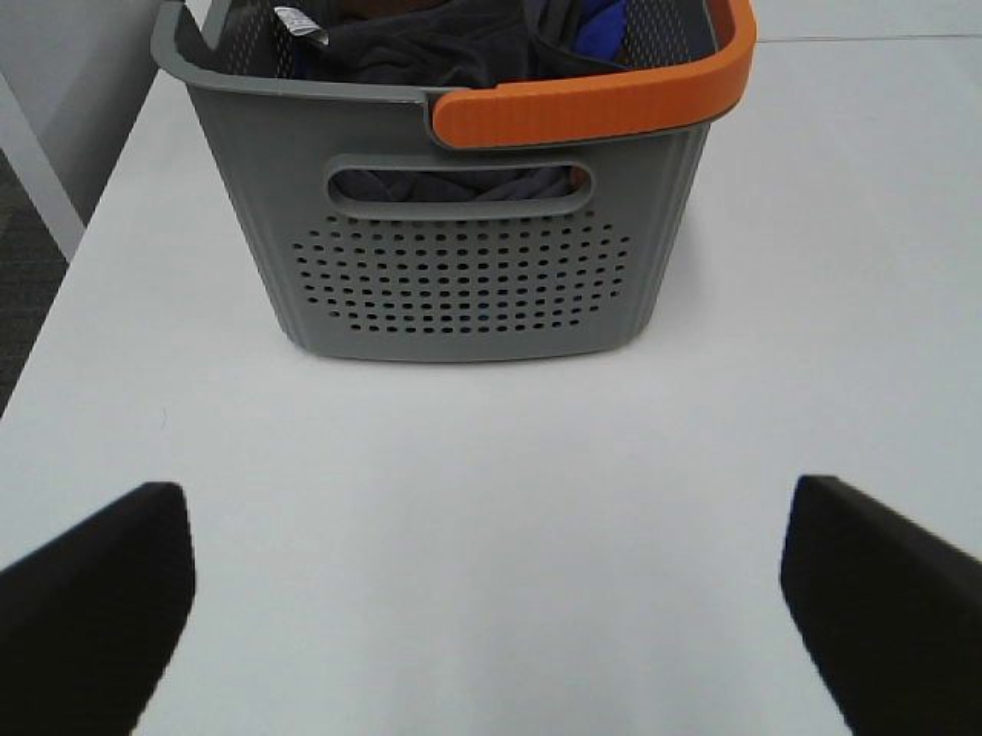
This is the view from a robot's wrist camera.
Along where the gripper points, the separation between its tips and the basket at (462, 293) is 28 cm.
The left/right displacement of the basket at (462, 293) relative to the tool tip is 1 cm left.
